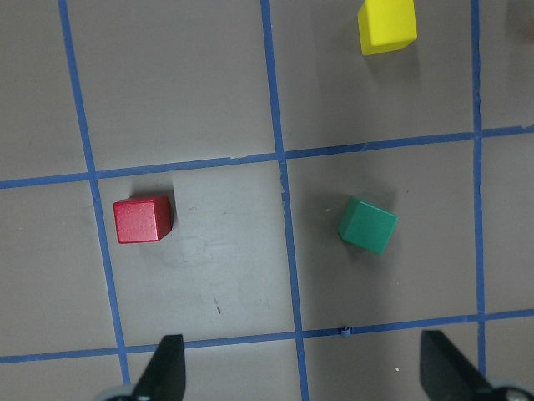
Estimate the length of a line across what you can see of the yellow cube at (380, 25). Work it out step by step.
True span ≈ 6.2 cm
Edge pixels: (358, 28), (416, 22)
Apparent span = √((416 − 358)² + (28 − 22)²) = 58 px
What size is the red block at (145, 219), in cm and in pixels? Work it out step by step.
True span ≈ 6.5 cm
Edge pixels: (115, 222), (170, 217)
Apparent span = √((170 − 115)² + (222 − 217)²) = 55 px
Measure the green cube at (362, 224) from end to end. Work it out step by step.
True span ≈ 5.8 cm
Edge pixels: (343, 216), (390, 236)
Apparent span = √((390 − 343)² + (236 − 216)²) = 51 px
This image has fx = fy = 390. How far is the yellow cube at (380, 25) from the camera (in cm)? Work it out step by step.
Depth = focal length × true span ÷ apparent span = 390 × 6.2 ÷ 58 = 41.7 cm
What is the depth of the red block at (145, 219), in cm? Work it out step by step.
Depth = focal length × true span ÷ apparent span = 390 × 6.5 ÷ 55 = 46.1 cm
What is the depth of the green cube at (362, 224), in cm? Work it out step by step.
Depth = focal length × true span ÷ apparent span = 390 × 5.8 ÷ 51 = 44.4 cm
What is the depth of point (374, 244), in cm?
44.4
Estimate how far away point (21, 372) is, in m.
0.53
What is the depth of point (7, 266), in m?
0.51
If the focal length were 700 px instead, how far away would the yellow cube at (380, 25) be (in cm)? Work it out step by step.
Depth = focal length × true span ÷ apparent span = 700 × 6.2 ÷ 58 = 74.8 cm
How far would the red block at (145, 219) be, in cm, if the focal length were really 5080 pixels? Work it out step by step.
Depth = focal length × true span ÷ apparent span = 5080 × 6.5 ÷ 55 = 600.4 cm
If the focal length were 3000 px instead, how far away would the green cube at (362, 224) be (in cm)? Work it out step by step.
Depth = focal length × true span ÷ apparent span = 3000 × 5.8 ÷ 51 = 341.2 cm
